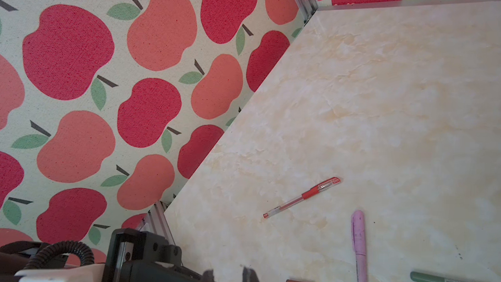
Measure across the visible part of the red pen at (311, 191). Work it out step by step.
Real size ≈ 15.1 cm
Opposite edges: (263, 216), (338, 178)
Size in pixels = √((338 − 263)² + (216 − 178)²) = 84 px
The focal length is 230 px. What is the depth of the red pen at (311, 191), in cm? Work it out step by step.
Depth = focal length × real size / size in pixels = 230 × 15.1 / 84 = 41.3 cm
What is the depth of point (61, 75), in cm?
49.1
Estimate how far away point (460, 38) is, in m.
0.374
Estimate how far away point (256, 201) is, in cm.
48.2
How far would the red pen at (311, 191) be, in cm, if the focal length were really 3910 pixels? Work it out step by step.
Depth = focal length × real size / size in pixels = 3910 × 15.1 / 84 = 702.9 cm
